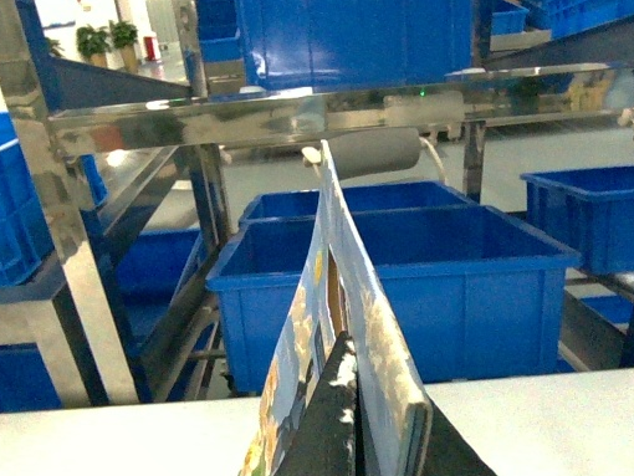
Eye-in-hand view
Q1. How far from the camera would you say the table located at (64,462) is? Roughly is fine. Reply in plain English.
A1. About 541 millimetres.

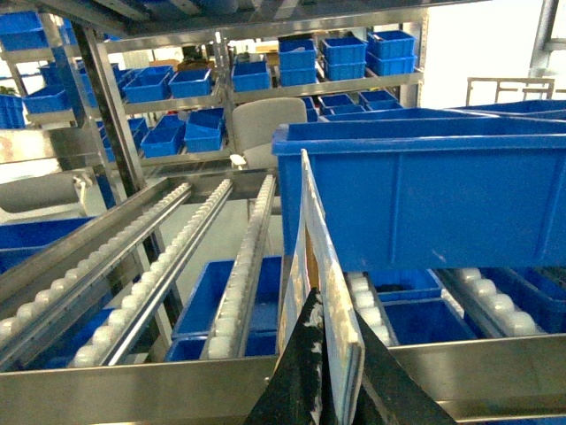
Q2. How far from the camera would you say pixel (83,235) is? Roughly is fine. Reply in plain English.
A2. About 761 millimetres.

